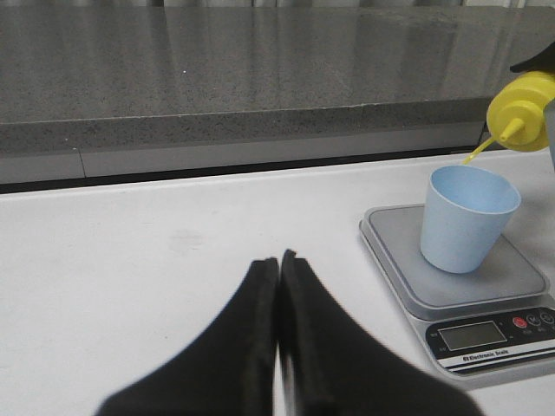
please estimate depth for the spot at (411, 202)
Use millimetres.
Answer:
561 millimetres.
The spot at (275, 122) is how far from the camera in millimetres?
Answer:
564 millimetres.
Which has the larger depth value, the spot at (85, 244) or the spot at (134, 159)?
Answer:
The spot at (134, 159).
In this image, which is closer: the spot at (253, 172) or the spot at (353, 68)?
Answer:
The spot at (253, 172).
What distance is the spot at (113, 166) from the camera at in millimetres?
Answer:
566 millimetres.
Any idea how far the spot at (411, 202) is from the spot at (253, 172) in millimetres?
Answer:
220 millimetres.
